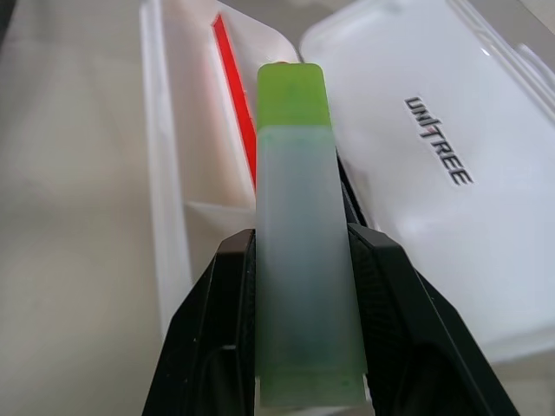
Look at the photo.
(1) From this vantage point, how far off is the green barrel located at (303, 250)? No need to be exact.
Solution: 3in
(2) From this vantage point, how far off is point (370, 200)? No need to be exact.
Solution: 6in
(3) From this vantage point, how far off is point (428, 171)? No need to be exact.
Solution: 6in
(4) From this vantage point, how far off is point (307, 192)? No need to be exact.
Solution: 4in
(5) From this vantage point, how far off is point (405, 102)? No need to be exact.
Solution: 7in
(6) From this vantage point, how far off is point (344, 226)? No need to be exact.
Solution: 3in
